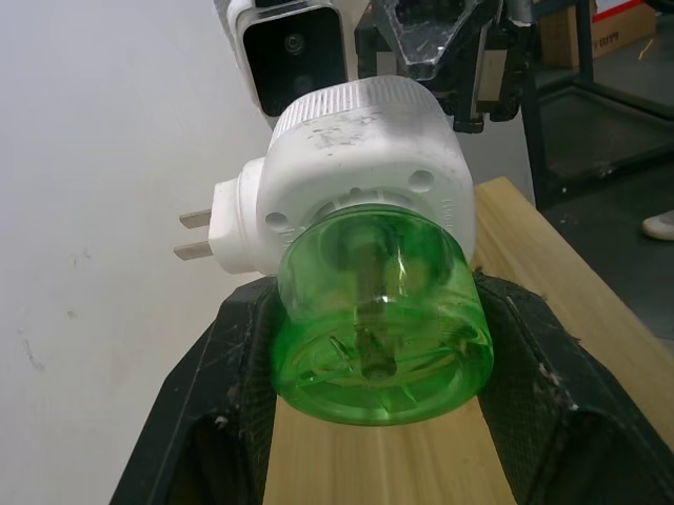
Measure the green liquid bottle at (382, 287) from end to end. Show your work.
Physical size ≈ 4.4 cm
Edges: (382, 205), (382, 424)
Size in pixels = 424 − 205 = 219 px
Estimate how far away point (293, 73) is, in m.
0.165
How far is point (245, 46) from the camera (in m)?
0.159
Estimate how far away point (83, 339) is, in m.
0.317
